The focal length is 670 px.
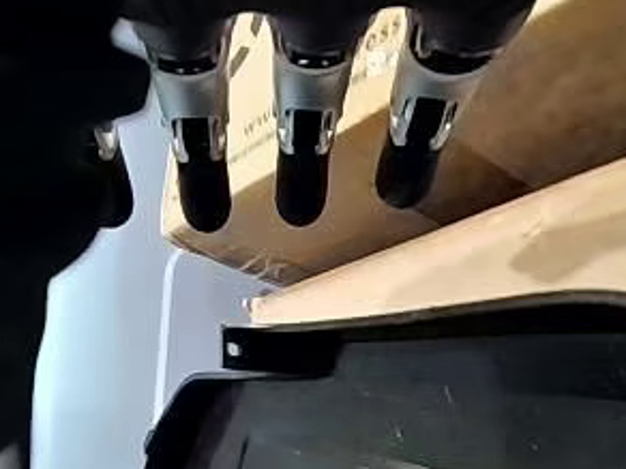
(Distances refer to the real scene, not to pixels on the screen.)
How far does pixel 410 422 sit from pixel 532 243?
0.207 ft

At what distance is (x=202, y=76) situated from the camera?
0.14 m

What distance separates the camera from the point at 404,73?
0.458 feet

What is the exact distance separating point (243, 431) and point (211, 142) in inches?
5.47

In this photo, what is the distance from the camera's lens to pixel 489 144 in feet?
0.76

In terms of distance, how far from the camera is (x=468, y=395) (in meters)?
0.18

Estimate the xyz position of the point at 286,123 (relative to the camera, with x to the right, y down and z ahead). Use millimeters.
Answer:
(-7, -26, 165)

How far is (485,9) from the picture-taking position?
9.2 cm

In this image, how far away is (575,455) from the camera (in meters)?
0.15

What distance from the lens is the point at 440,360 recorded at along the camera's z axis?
0.643ft

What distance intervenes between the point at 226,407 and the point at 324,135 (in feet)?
0.49

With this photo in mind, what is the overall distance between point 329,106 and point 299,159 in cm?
1.9

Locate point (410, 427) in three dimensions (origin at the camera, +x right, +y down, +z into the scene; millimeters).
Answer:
(29, 58, 198)

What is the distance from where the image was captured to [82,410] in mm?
313

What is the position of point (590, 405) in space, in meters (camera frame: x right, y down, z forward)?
(0.063, 0.039, 0.156)

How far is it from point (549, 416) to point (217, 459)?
0.496 ft

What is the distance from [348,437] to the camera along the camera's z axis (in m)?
0.22
